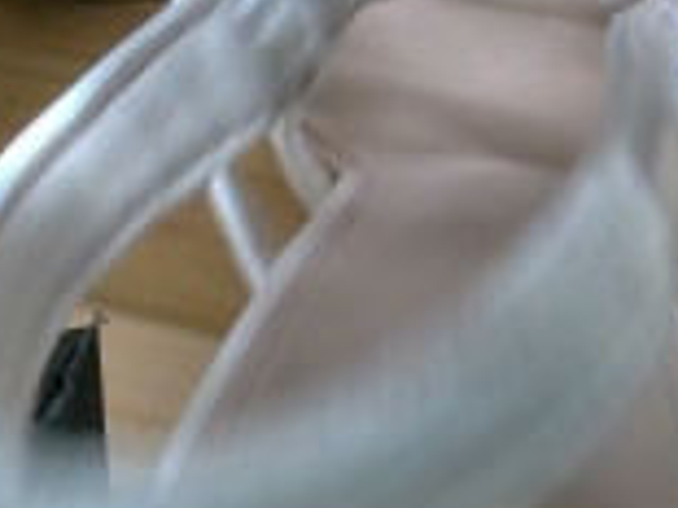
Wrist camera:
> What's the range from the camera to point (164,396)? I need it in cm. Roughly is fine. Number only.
15
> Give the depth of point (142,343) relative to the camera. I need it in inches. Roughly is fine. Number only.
6
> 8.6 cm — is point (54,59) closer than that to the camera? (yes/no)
no
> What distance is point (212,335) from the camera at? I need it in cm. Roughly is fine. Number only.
16
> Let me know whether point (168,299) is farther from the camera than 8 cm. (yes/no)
yes
